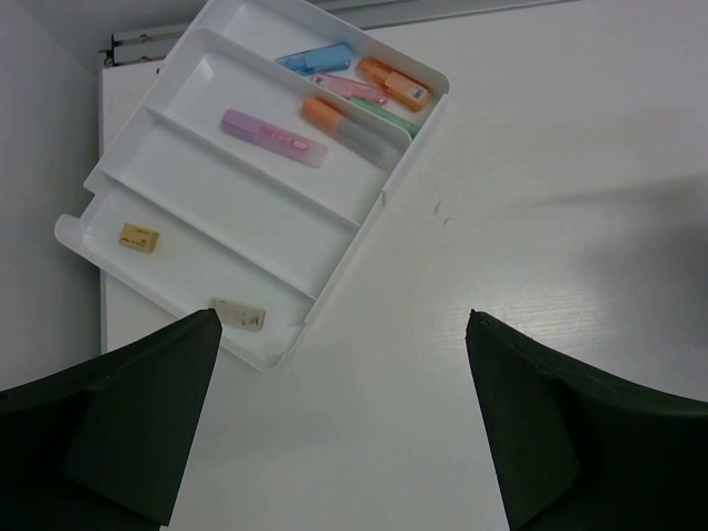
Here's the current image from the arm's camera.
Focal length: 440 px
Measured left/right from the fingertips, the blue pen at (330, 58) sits 2 cm left.
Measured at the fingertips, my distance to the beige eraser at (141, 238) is 36 cm.
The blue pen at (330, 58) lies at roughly 46 cm from the camera.
